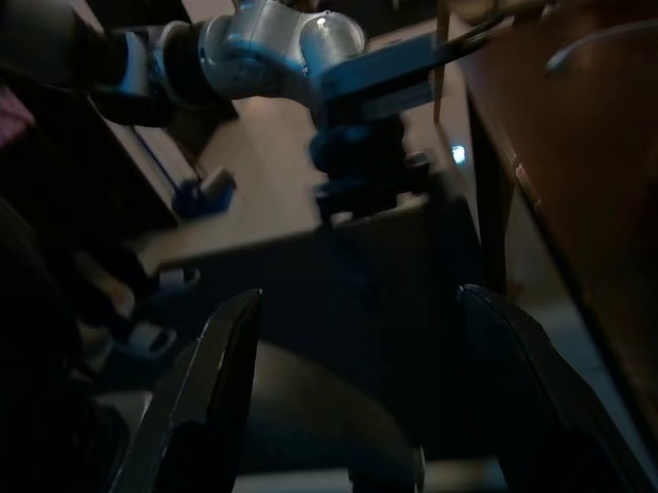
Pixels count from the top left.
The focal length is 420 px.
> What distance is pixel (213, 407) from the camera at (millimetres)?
About 68 millimetres.
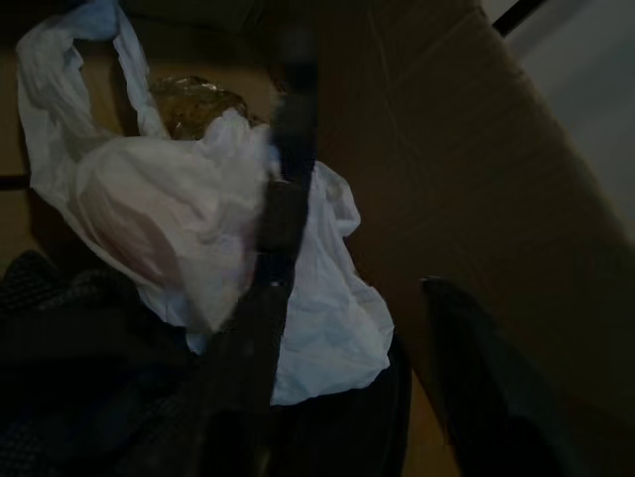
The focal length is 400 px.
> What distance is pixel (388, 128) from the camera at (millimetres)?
About 260 millimetres.
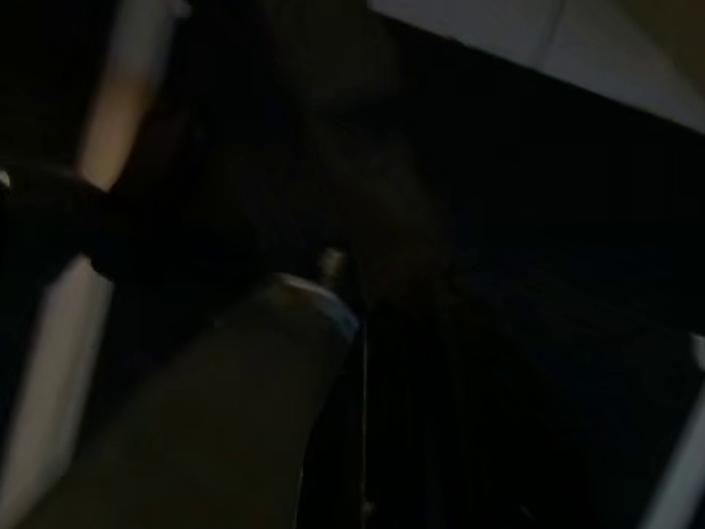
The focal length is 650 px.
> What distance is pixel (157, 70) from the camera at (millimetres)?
About 636 millimetres.
